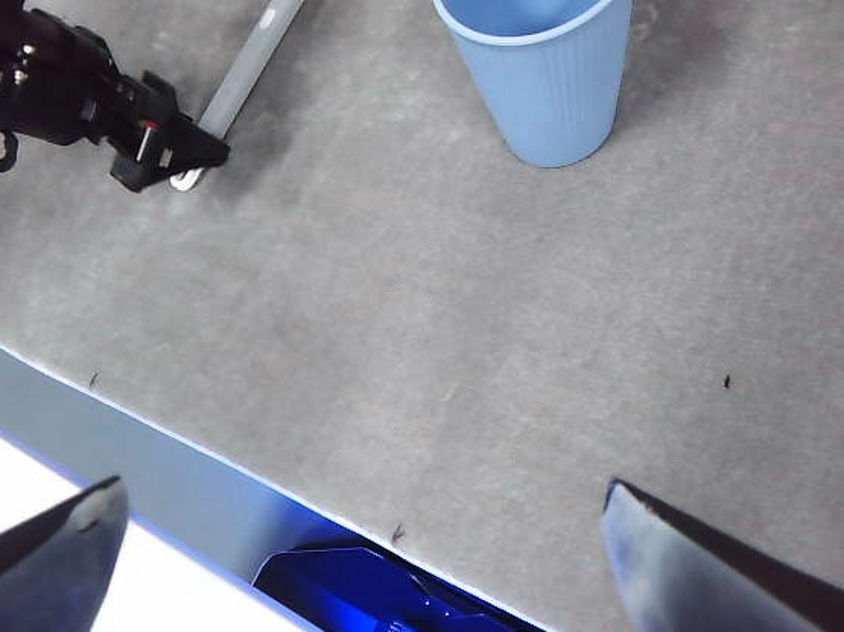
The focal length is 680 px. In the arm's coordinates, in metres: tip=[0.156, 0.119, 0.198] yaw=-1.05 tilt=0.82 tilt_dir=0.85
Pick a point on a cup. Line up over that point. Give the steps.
Cup: pixel (549, 78)
Where the gripper would land: (505, 582)
Offset right in the picture ≈ 0.043 m
Offset up in the picture ≈ 0.190 m
Picture right, in the arm's axes = (cos(yaw), sin(yaw)) = (cos(-1.05), sin(-1.05)) = (0.498, -0.867)
Picture up, in the arm's axes = (-sin(yaw), cos(yaw)) = (0.867, 0.498)
Move = offset right × picture right + offset up × picture up = 0.043 × (0.498, -0.867) + 0.190 × (0.867, 0.498) = (0.186, 0.057) m
New position = tip + move = (0.156, 0.119) + (0.186, 0.057) = (0.342, 0.176) m
Distance to move = √(0.186² + 0.057²) = 0.195 m
Lined up already (within 0.02 m)? 0.195 ≥ 0.02, so no
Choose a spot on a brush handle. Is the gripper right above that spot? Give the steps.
Brush handle: pixel (250, 63)
Where the gripper would land: (505, 582)
Offset right in the picture ≈ -0.140 m
Offset up in the picture ≈ 0.322 m
Picture right, in the arm's axes = (cos(yaw), sin(yaw)) = (cos(-1.05), sin(-1.05)) = (0.498, -0.867)
Picture up, in the arm's axes = (-sin(yaw), cos(yaw)) = (0.867, 0.498)
Move = offset right × picture right + offset up × picture up = -0.140 × (0.498, -0.867) + 0.322 × (0.867, 0.498) = (0.209, 0.282) m
New position = tip + move = (0.156, 0.119) + (0.209, 0.282) = (0.365, 0.401) m
Distance to move = √(0.209² + 0.282²) = 0.351 m
Lined up (within 0.02 m)? 0.351 ≥ 0.02, so no
